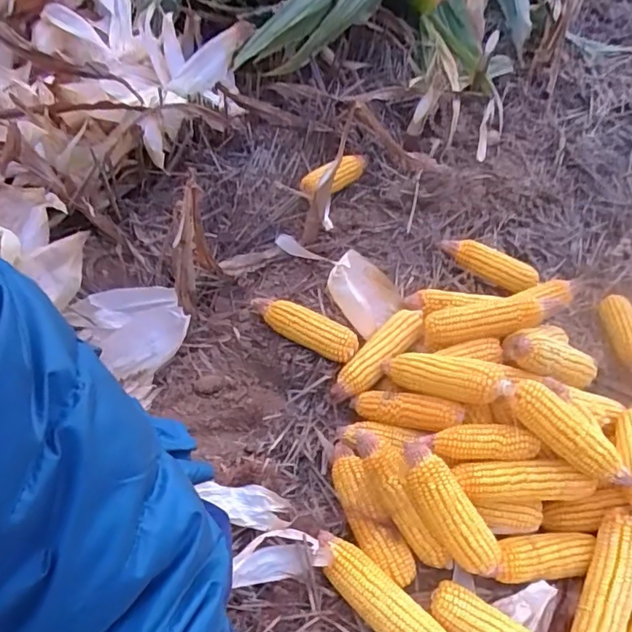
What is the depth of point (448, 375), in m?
0.730
